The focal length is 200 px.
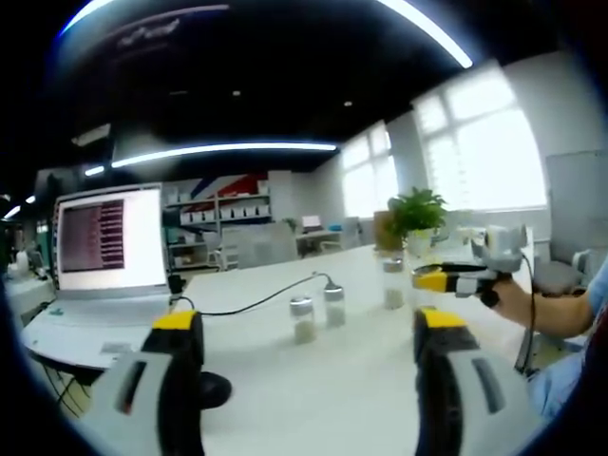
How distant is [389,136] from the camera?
2.964m

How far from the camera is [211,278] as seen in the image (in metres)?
0.911

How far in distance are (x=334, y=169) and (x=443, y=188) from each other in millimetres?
2954

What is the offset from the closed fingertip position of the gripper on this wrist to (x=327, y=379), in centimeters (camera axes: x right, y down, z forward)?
(3.0, 18.8, 11.2)

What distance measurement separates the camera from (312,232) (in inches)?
141.76

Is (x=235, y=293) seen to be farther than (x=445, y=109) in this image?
No

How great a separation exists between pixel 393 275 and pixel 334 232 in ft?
9.400

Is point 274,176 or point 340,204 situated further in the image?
point 274,176

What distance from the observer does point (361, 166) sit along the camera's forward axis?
152.52 inches

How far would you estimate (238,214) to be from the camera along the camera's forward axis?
16.319 feet

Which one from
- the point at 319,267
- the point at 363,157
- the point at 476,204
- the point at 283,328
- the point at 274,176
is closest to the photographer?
the point at 283,328

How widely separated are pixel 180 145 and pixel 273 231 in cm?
319.2

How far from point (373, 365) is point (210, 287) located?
738mm

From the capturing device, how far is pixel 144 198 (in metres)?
0.329

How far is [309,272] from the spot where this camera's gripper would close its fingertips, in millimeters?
823

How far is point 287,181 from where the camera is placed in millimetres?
5554

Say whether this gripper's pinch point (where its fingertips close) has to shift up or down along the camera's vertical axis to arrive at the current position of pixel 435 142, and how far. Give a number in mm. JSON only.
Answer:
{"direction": "up", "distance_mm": 1204}

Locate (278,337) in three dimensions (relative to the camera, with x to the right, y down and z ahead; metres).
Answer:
(-0.066, 0.243, 0.376)

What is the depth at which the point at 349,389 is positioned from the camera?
20.6 centimetres

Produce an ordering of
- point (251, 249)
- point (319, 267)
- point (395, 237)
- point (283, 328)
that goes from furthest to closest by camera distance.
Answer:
point (251, 249) > point (395, 237) > point (319, 267) > point (283, 328)

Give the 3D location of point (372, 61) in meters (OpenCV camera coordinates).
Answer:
(0.798, -2.057, 1.753)

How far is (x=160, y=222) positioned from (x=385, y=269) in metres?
0.535

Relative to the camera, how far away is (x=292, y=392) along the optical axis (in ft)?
0.690

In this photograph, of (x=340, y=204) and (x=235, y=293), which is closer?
(x=235, y=293)

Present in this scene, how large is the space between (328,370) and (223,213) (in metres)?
5.150

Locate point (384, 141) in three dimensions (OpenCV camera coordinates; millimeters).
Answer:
(1359, -1525, 3183)

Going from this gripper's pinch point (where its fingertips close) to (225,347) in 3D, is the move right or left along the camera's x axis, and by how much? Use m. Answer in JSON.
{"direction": "left", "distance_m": 0.173}
